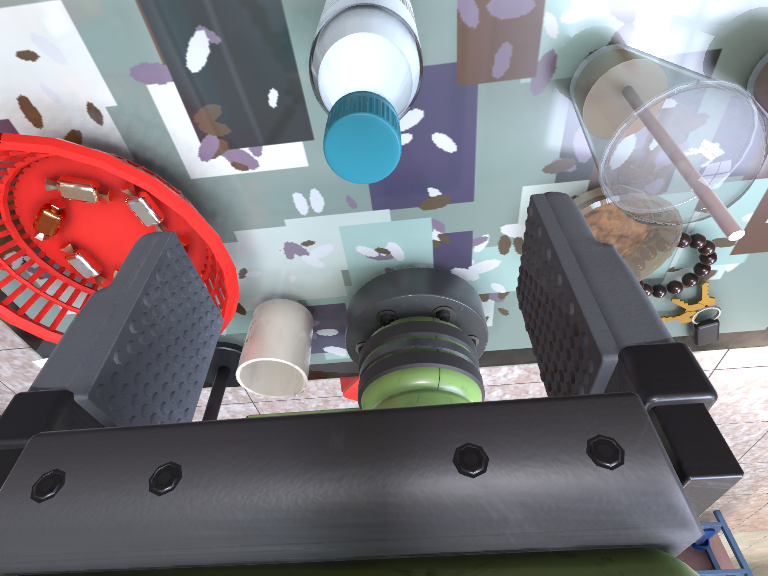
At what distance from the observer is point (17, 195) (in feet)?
1.46

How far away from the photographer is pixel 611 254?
0.311 ft

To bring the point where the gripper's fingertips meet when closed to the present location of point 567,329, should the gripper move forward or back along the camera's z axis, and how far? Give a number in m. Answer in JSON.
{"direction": "back", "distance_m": 0.036}

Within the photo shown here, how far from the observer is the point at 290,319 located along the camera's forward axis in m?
0.54

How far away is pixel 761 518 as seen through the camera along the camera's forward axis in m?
2.56

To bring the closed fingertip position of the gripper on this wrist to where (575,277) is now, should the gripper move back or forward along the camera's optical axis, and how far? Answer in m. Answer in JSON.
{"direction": "back", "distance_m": 0.039}

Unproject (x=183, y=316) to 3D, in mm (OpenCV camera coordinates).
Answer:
(-55, 8, 122)

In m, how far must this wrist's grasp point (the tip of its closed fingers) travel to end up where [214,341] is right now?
0.05

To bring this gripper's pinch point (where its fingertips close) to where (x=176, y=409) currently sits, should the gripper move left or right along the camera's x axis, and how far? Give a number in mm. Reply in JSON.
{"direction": "left", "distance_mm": 46}

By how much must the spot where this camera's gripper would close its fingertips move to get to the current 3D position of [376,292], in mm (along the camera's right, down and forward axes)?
(-1, 12, 383)

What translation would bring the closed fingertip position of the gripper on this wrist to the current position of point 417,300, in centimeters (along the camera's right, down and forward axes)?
(4.5, 2.1, 36.7)

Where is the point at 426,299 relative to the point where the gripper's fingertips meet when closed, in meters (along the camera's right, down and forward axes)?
(0.055, 0.020, 0.366)

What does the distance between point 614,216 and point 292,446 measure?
1.578 feet

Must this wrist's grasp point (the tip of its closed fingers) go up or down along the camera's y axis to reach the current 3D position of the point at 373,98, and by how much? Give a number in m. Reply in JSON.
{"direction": "up", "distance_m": 0.070}

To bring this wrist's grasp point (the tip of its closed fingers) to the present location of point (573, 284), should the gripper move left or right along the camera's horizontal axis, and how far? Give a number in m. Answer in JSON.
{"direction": "right", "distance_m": 0.046}

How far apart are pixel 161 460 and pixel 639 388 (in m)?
0.07

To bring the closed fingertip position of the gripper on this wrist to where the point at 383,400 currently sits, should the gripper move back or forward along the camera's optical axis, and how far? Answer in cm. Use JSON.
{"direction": "forward", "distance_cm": 32.1}

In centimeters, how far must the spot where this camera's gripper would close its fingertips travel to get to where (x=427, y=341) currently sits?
34.8

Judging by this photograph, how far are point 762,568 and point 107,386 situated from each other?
4.84 meters

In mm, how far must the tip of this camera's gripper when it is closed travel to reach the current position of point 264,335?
408
